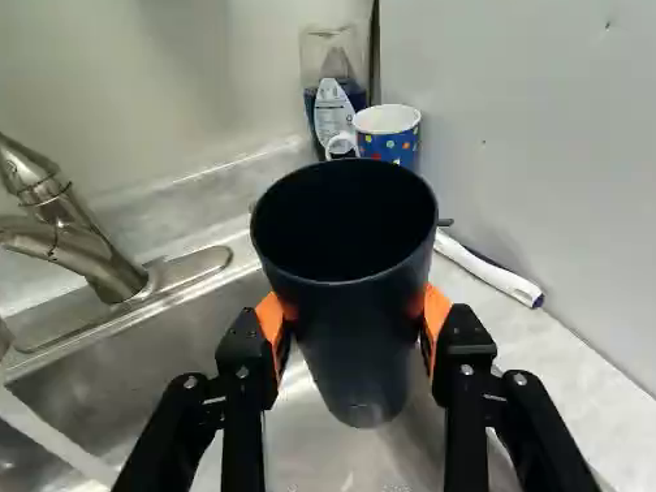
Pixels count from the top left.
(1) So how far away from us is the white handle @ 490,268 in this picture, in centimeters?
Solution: Depth: 34.8 centimeters.
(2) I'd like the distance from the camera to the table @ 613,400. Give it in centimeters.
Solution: It's 25.5 centimeters away.
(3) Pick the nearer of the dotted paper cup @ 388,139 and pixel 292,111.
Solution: The dotted paper cup @ 388,139, by the look of it.
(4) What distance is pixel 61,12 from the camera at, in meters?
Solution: I'd say 0.320 meters.
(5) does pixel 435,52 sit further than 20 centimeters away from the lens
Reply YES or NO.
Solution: YES
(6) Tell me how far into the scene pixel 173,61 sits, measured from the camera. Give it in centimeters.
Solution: It's about 38.5 centimeters away.
